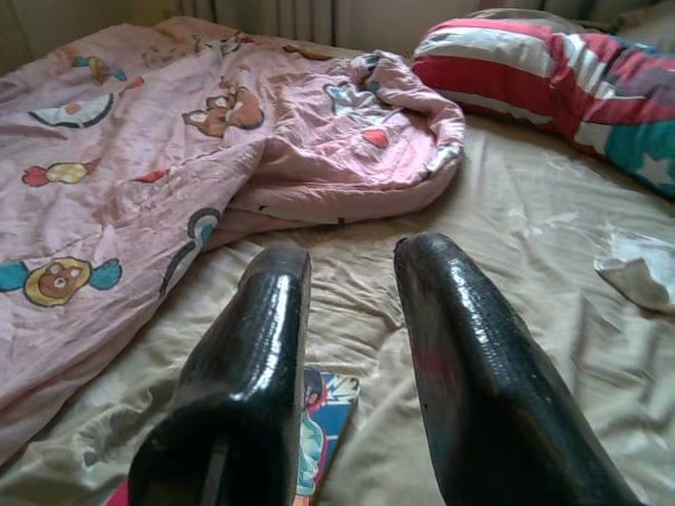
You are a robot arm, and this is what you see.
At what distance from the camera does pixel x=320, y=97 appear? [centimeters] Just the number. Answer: 91.4
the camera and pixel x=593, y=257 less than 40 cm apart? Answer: No.
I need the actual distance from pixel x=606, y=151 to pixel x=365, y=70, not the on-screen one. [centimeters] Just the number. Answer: 55.0
